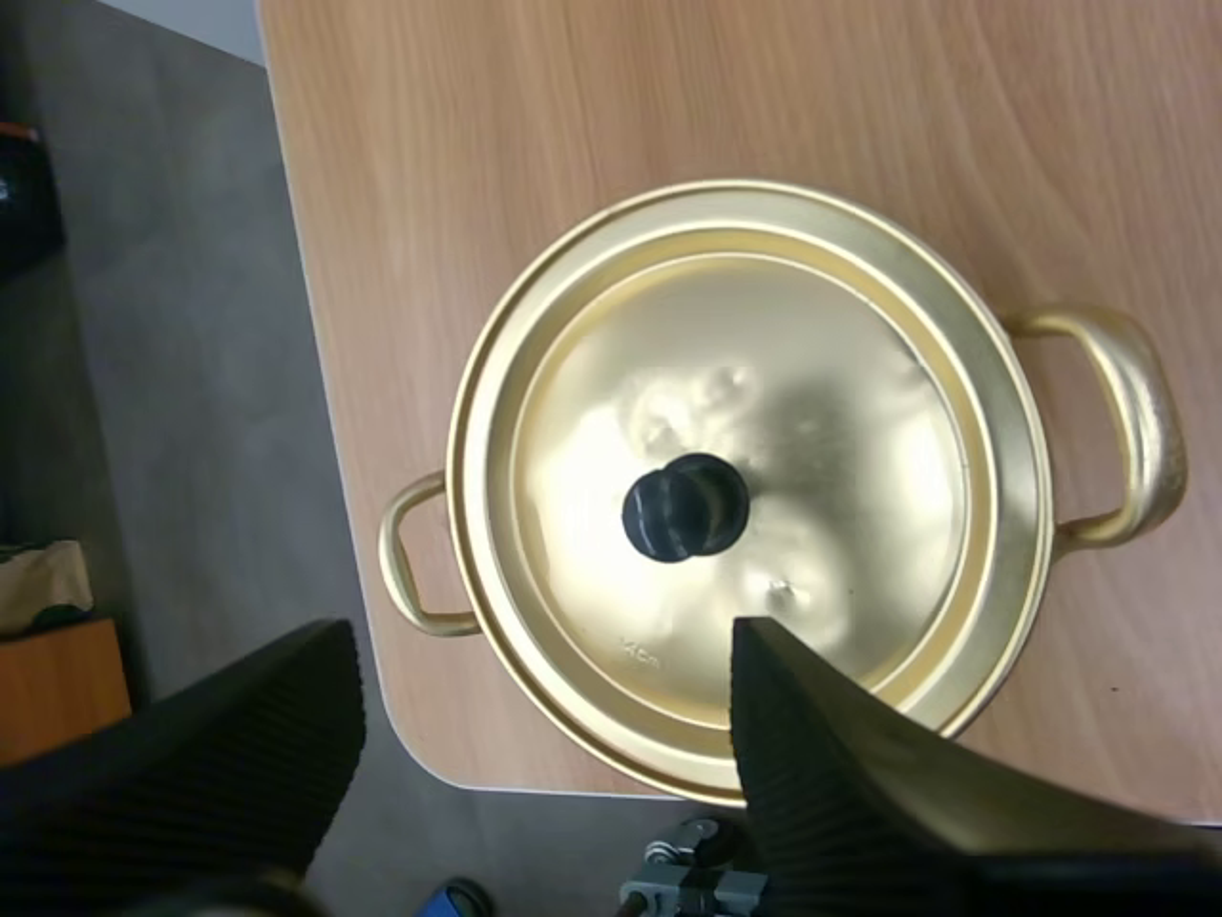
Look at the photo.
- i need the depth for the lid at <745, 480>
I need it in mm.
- 201mm
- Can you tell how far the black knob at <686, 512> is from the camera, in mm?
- 178mm
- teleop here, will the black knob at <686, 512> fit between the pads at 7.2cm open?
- Yes
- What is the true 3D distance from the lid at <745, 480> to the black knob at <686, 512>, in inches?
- 1.2in
